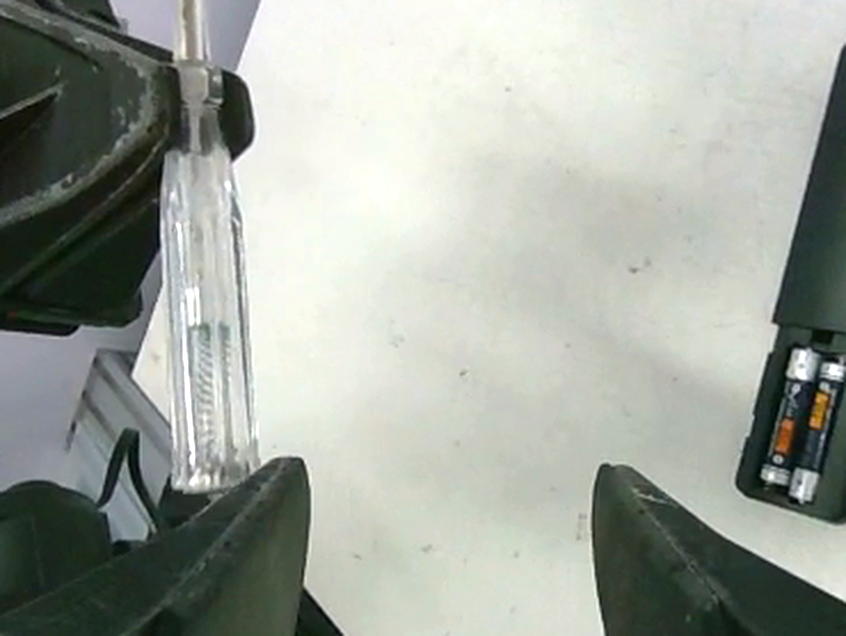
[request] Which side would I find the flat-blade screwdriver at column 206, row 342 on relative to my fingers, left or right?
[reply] From what I can see, left.
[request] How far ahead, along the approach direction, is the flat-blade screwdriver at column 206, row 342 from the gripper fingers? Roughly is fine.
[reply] 9 mm along the approach axis.
